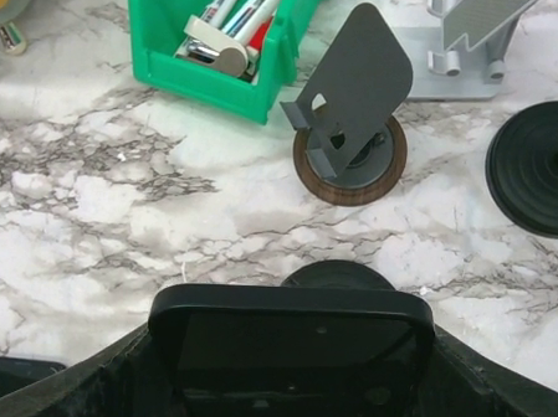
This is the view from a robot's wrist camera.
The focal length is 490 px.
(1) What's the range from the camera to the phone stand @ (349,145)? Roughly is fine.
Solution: 33 cm.
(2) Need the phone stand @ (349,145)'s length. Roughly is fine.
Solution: 14 cm.
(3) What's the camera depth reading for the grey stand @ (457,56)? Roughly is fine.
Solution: 36 cm.
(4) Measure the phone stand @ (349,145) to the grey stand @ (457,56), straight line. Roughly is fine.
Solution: 12 cm.
